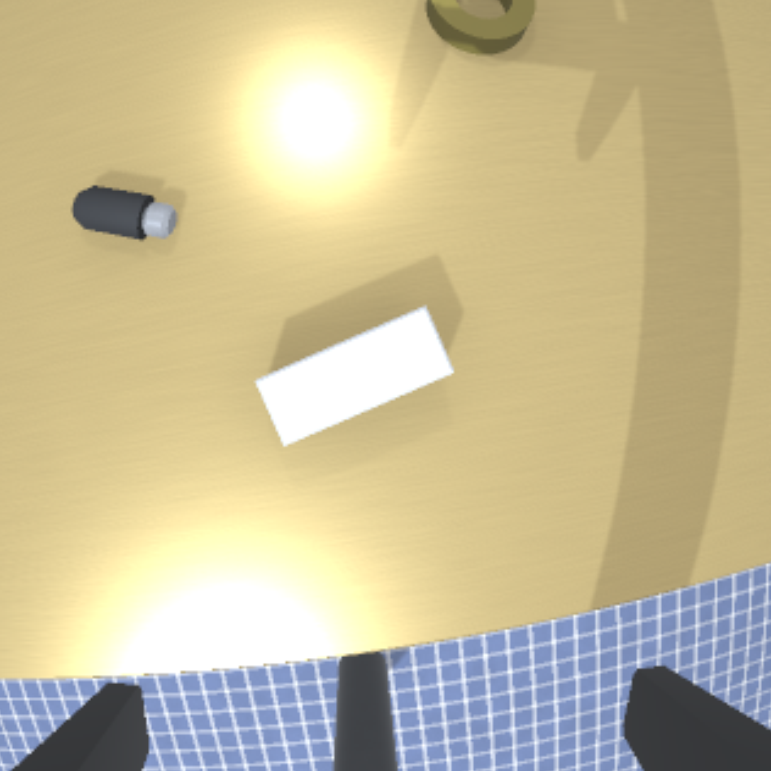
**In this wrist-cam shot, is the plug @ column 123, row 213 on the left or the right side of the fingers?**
left

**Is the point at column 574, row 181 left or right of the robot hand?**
right

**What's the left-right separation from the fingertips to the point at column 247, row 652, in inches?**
2.1 left

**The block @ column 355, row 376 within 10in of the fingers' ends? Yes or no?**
yes

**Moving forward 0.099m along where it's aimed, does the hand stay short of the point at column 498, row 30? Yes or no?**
yes

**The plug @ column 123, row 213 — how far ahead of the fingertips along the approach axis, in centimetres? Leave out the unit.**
21.1

